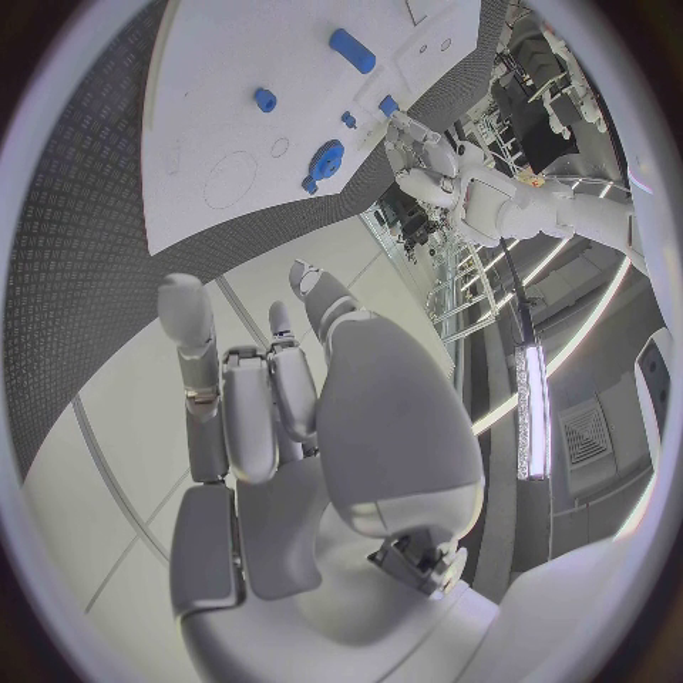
Looking through the camera, point 249,157 is about 0.154 m away.
Looking through the camera, point 315,245 is about 1.241 m away.
Looking through the camera, point 333,165 is about 0.250 m away.
Looking through the camera, point 226,151 is about 0.128 m away.
Looking through the camera, point 293,221 is about 0.378 m away.
Looking through the camera, point 359,251 is about 1.396 m away.
Measured from the camera, point 205,205 is 0.161 m away.
